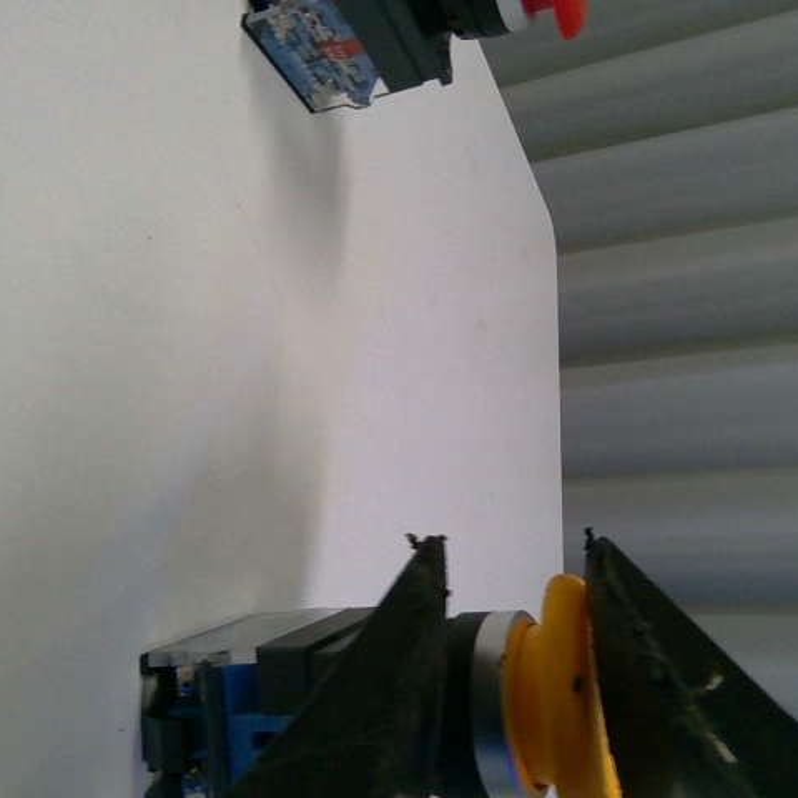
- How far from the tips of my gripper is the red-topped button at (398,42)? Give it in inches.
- ~4.9 in
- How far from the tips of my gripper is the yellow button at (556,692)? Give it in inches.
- ~0.9 in
